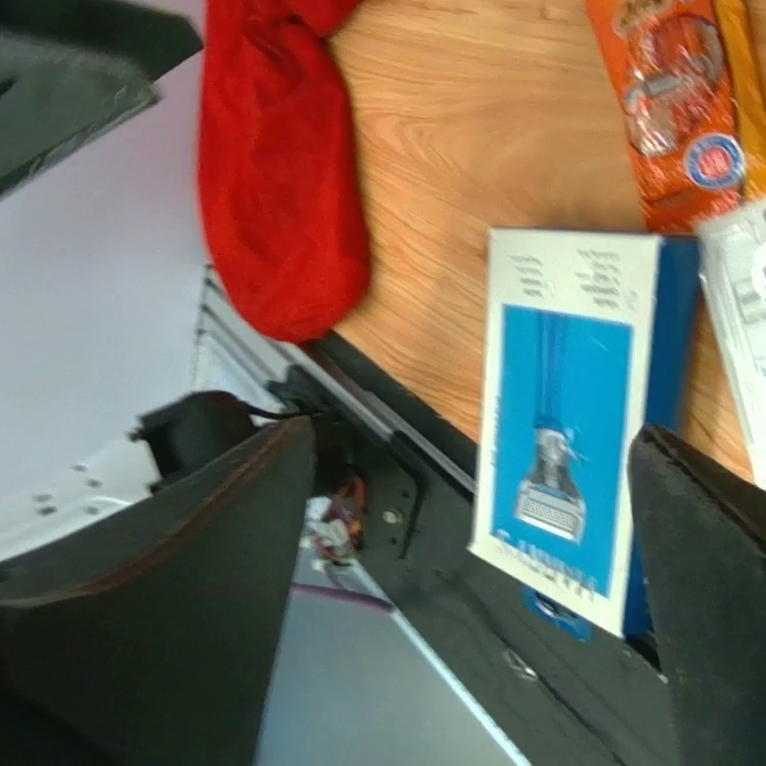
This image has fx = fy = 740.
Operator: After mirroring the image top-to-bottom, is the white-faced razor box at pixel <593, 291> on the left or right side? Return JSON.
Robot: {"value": "right"}
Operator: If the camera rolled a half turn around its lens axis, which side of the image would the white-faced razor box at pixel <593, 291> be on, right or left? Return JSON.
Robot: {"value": "left"}
